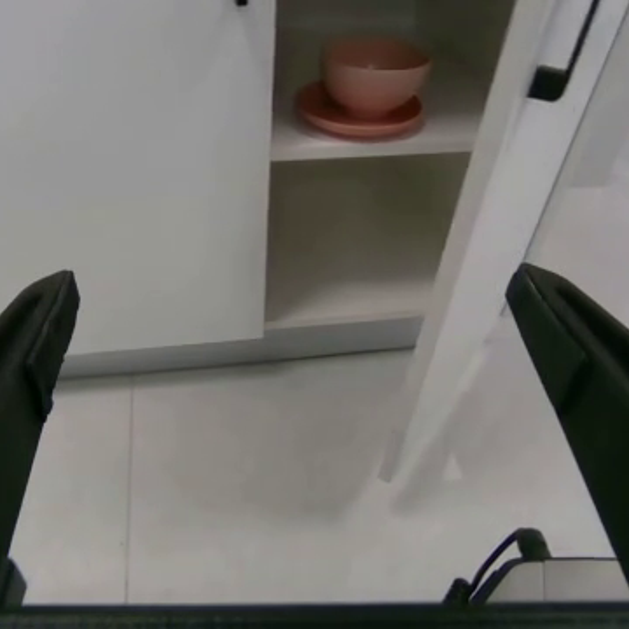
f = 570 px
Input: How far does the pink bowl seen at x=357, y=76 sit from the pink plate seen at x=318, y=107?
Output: 6.3 centimetres
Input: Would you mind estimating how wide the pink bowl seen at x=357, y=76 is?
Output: 12.4 centimetres
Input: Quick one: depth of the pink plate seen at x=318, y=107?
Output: 73.2 centimetres
